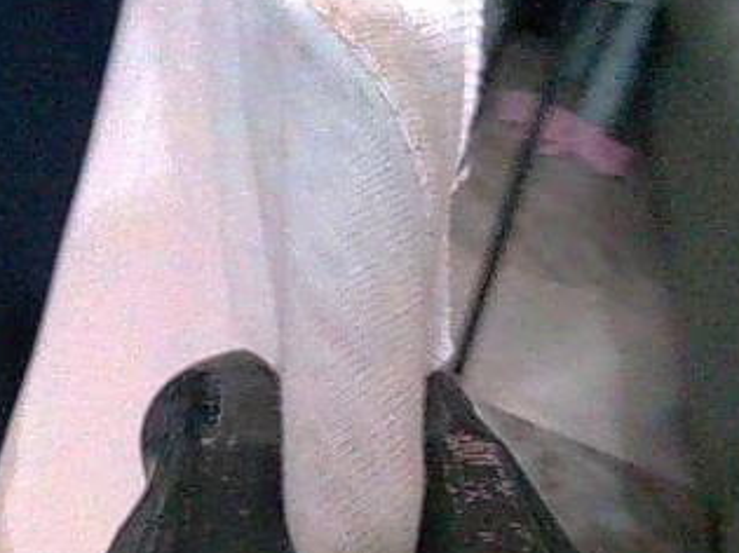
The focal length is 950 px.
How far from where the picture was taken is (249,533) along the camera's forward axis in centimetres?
6.2

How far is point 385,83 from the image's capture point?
61 mm

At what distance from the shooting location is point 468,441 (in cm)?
7.0

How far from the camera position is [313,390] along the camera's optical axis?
6.4 cm

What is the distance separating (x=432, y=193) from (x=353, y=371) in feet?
0.041

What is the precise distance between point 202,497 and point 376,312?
1.7 centimetres

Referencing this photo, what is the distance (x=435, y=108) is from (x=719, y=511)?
3.564ft

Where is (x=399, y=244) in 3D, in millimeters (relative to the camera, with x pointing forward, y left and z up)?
(62, -2, 2)

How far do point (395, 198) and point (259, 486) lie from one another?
0.071 ft

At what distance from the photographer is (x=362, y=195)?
2.43 inches

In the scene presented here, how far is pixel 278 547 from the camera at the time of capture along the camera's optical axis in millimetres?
62

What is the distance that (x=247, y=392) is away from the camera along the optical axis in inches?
2.91

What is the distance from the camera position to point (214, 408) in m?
0.072

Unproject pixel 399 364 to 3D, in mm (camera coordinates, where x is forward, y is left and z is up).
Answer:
(63, -2, -6)

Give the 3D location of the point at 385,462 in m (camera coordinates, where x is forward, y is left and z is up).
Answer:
(0.064, -0.001, -0.013)

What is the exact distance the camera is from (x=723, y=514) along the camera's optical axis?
1.030 meters
